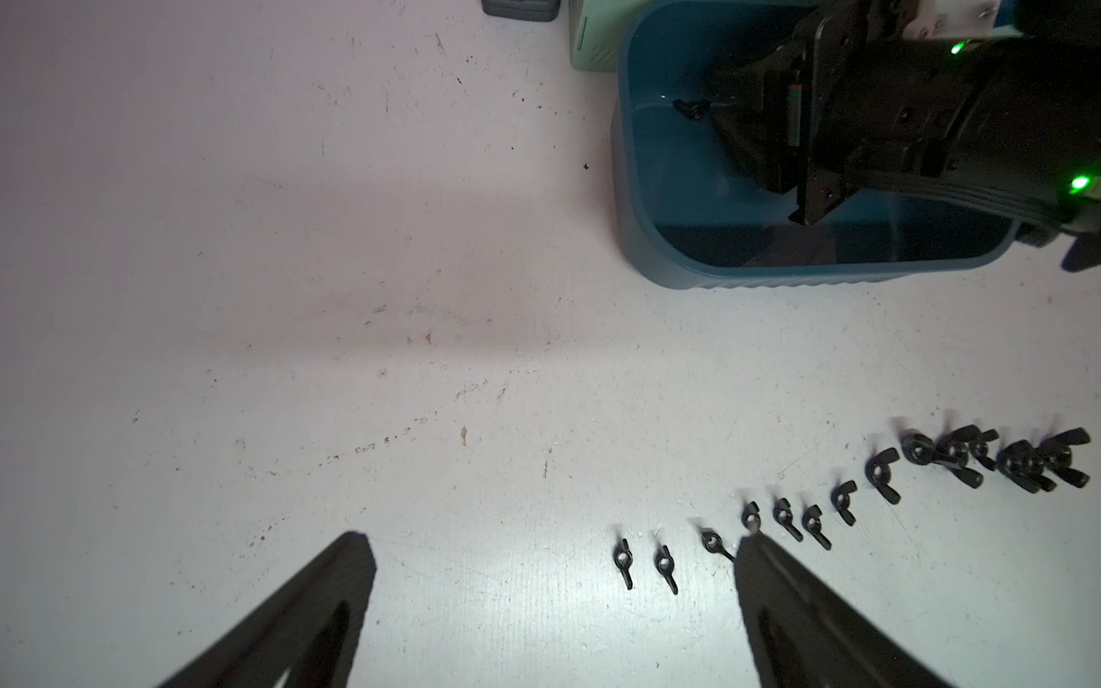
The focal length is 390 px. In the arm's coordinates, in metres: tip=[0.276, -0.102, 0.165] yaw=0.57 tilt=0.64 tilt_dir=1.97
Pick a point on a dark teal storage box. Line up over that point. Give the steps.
Dark teal storage box: pixel (701, 225)
Where the gripper would land: (523, 464)
Offset right in the image ~ 0.127 m
Offset up in the image ~ 0.153 m
Image right, in the arm's axes = (cos(yaw), sin(yaw)) = (cos(0.57), sin(0.57)) = (0.842, 0.540)
Image up, in the arm's axes = (-sin(yaw), cos(yaw)) = (-0.540, 0.842)
Move = offset right * image right + offset up * image up = 0.127 * (0.842, 0.540) + 0.153 * (-0.540, 0.842) = (0.024, 0.197) m
New position = tip + move = (0.276, -0.102) + (0.024, 0.197) = (0.300, 0.095) m
Length of the move = sqrt(0.024**2 + 0.197**2) = 0.198 m
Lined up before the move (within 0.02 m)? 0.198 >= 0.02, so no
